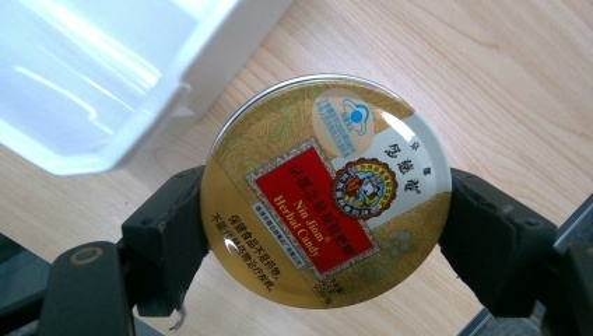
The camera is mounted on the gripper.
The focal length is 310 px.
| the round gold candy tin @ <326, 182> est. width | 7 centimetres. |
